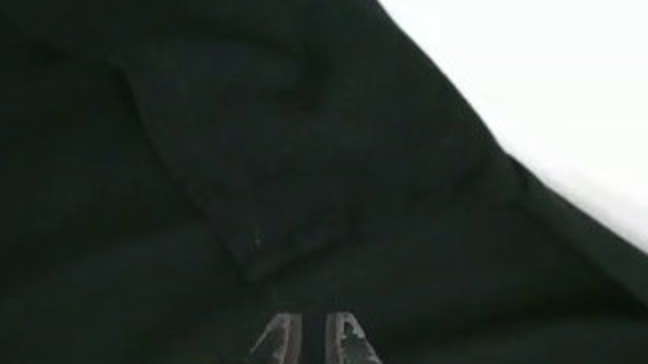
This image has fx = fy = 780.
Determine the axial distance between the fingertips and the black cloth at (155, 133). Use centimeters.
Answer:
12.4 centimeters
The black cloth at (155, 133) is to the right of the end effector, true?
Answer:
no
